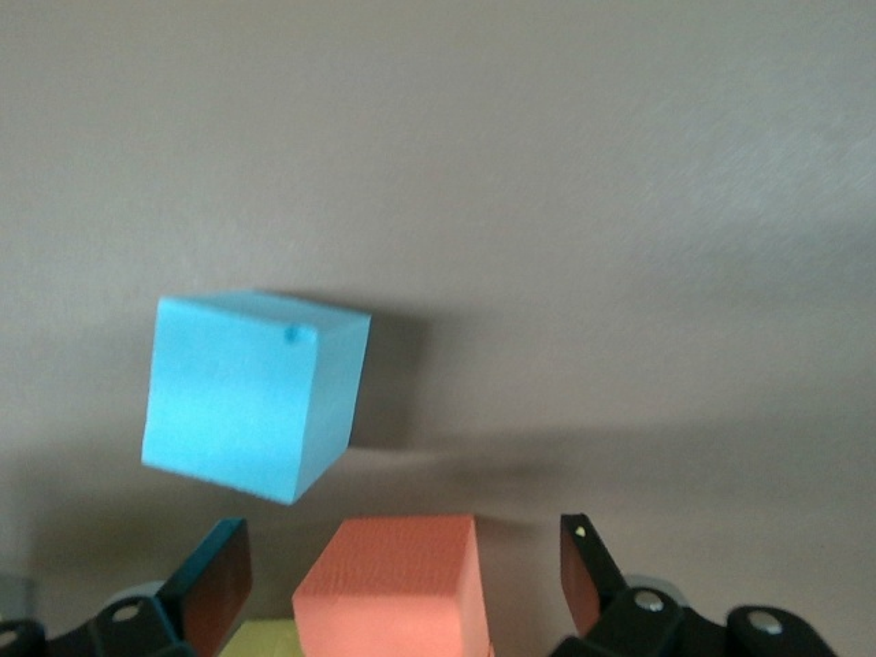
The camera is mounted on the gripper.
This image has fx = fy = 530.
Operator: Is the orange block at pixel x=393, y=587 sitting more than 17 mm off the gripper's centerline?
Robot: yes
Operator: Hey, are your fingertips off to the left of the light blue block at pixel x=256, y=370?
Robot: no
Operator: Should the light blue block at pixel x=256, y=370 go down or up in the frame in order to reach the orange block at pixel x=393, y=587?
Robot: down
